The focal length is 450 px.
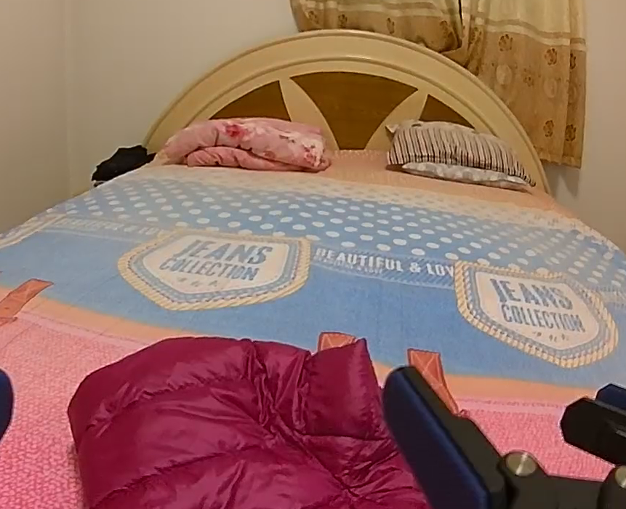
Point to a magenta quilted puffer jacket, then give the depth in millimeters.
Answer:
(251, 502), 231 millimeters

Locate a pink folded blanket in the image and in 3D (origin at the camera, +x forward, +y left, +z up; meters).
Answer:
[251,142], at (1.433, 0.197, 0.369)

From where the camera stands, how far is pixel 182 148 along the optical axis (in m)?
1.459

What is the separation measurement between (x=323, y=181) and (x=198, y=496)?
1.214m

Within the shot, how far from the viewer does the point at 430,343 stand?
1.909 ft

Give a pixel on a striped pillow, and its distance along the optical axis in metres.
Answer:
(454,153), 1.641 metres

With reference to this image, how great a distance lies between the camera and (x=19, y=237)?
0.760 m

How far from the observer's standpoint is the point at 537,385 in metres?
0.513

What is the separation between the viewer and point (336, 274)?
2.449ft

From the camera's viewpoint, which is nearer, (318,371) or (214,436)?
(214,436)

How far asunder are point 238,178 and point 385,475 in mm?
1159

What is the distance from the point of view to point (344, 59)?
180.6 centimetres

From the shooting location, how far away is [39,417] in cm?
34.2

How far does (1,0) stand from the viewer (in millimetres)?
1305

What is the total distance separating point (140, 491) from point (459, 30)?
2.011 m

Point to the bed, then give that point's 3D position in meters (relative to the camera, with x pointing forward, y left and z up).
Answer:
[352,226], at (1.003, -0.091, 0.062)

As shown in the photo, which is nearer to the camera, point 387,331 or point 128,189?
point 387,331

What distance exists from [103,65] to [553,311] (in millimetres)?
2148

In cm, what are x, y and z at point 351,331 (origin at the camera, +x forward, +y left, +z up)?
(58.7, -5.4, -10.2)

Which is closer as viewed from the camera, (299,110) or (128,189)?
(128,189)

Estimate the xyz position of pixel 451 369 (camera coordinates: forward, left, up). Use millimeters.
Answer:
(532, -180, -142)
